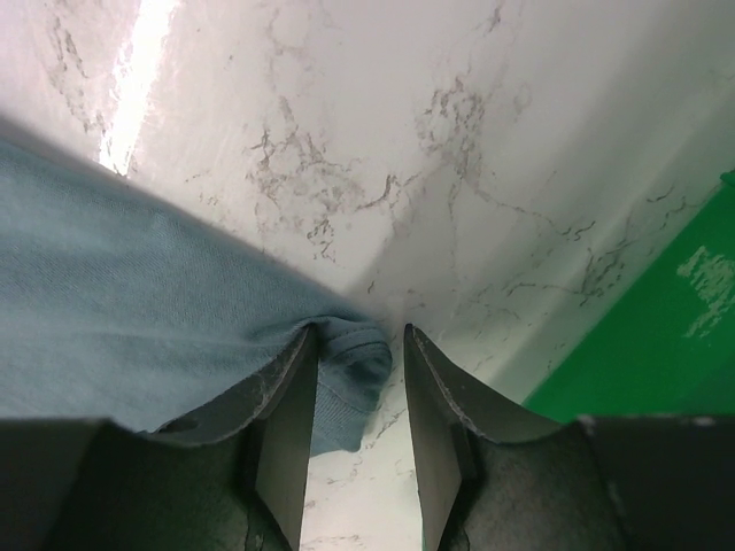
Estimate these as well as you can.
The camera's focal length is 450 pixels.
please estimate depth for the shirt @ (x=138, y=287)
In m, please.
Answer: That's 0.141 m.
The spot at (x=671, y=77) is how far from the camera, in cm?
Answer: Roughly 11.1 cm from the viewpoint.
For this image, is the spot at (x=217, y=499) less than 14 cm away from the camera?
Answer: yes
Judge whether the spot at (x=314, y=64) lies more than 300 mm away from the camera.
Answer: no
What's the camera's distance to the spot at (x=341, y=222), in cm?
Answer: Approximately 13.4 cm.
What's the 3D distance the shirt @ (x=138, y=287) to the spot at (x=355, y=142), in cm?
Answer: My estimate is 8.2 cm.
